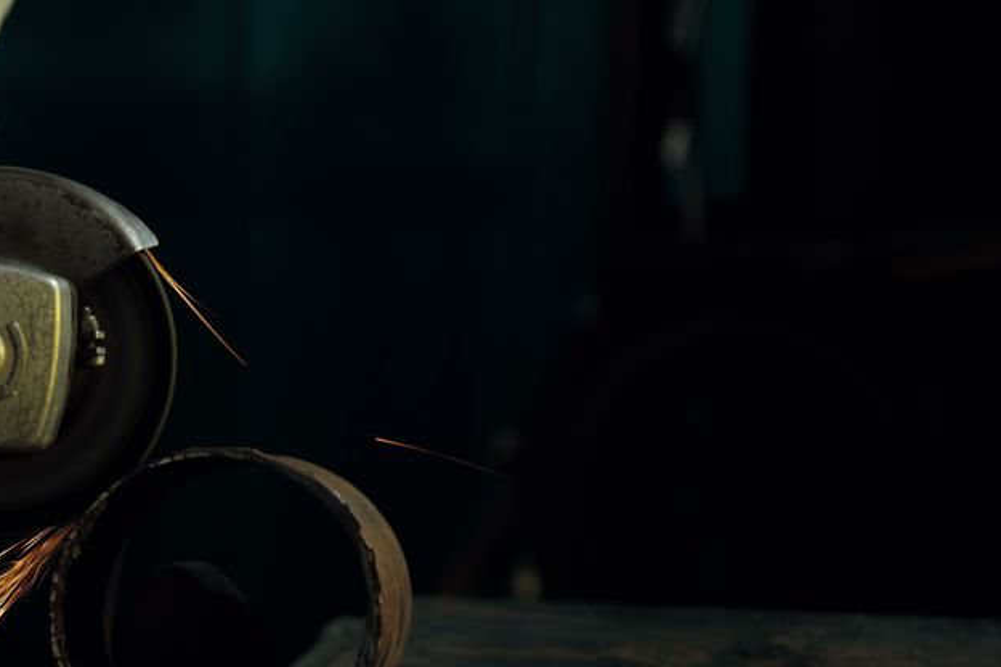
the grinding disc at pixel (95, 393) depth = 103.9 cm.
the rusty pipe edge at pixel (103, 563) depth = 107.3 cm.
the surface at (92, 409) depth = 104.1 cm.
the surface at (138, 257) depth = 103.3 cm.
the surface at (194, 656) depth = 107.5 cm.
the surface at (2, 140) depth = 159.8 cm.
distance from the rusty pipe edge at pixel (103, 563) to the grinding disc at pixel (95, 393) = 7.3 cm.
